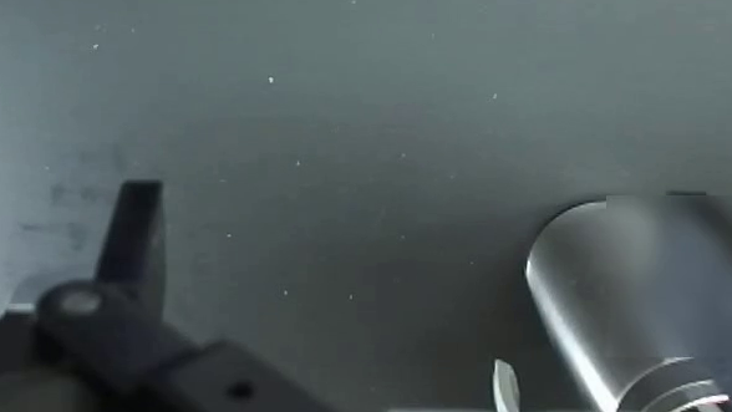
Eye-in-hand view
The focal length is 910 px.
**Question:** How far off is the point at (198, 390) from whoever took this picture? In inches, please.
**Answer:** 3.6 inches

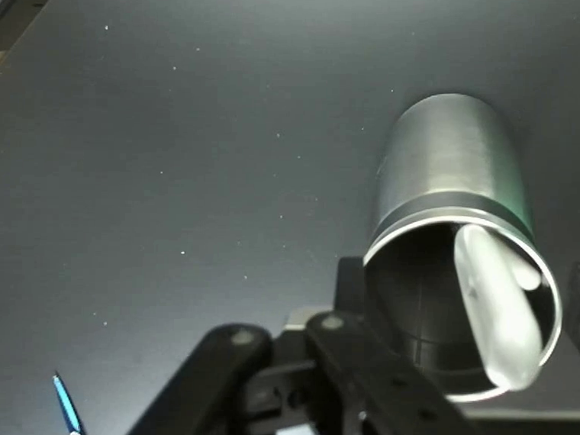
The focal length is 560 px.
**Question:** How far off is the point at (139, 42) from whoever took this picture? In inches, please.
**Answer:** 17.9 inches

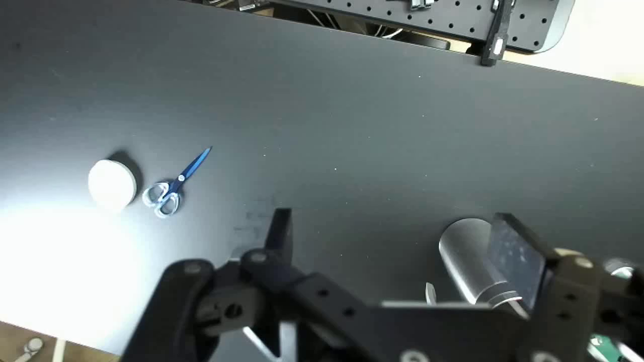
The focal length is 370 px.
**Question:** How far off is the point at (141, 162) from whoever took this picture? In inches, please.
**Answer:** 25.9 inches

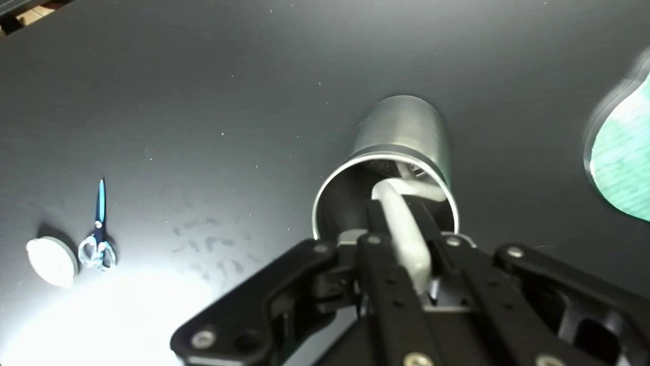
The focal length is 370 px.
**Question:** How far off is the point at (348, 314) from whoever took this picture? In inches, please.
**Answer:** 20.7 inches

